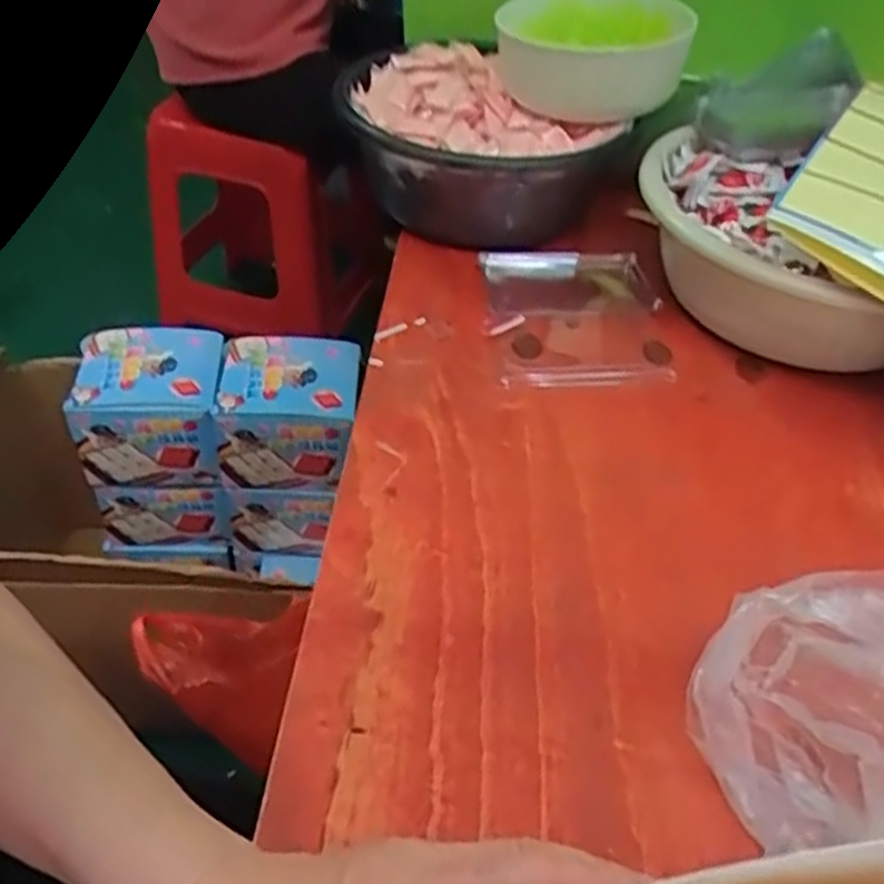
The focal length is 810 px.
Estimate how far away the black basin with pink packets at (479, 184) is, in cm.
74.8
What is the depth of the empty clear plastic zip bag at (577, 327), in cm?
64.2
